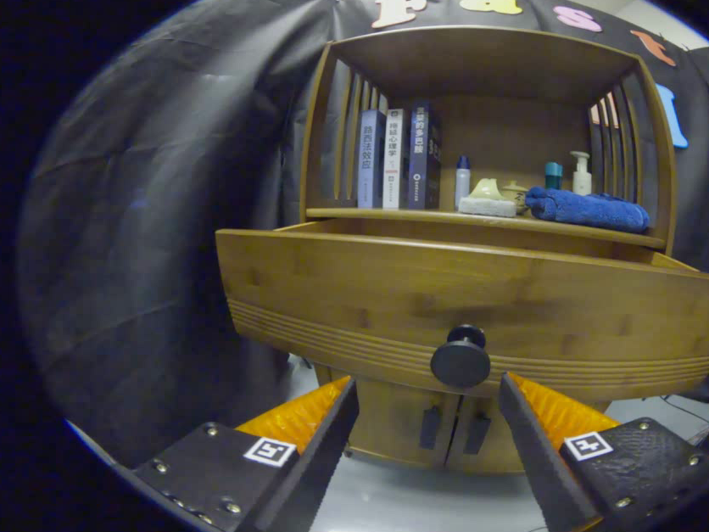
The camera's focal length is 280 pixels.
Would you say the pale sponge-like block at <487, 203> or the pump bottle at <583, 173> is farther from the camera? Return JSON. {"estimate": "pump bottle"}
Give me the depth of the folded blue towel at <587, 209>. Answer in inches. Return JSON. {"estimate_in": 10.7}
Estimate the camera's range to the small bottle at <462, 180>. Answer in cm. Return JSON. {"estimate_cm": 53.8}
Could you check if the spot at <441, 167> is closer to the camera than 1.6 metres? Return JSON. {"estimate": true}
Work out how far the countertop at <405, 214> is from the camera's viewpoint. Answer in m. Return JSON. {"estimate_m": 0.347}
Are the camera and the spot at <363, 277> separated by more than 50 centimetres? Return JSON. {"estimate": false}
